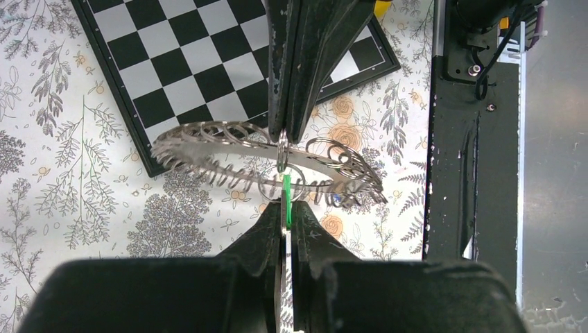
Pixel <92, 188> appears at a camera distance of 326 mm.
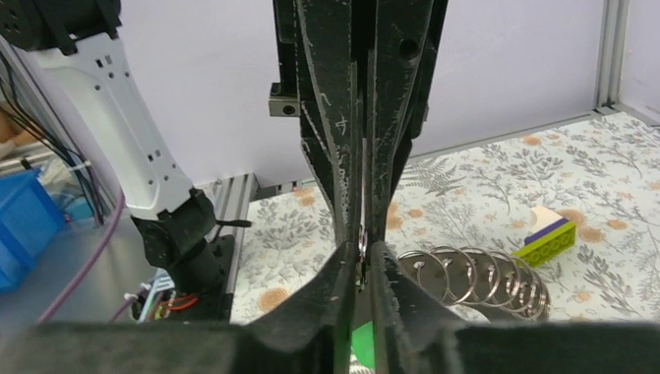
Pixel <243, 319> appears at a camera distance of 537 mm.
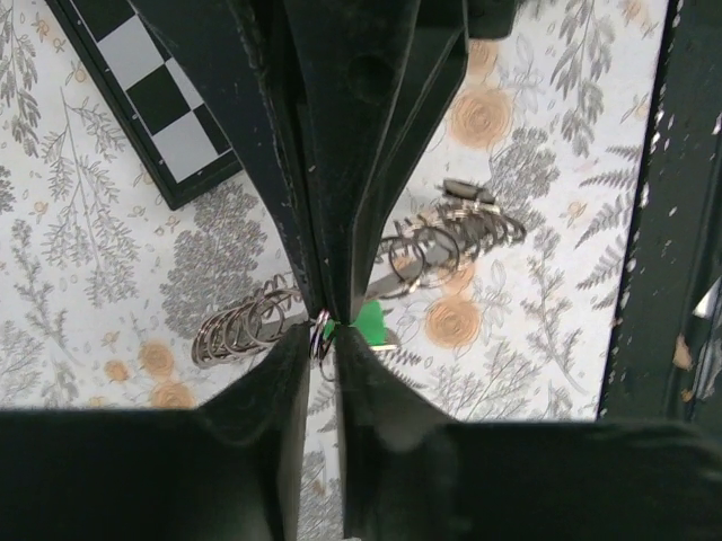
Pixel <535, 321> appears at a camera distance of 363 mm.
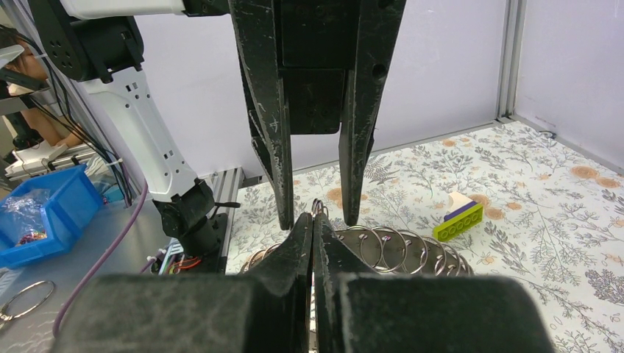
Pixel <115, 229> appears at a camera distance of 737 mm.
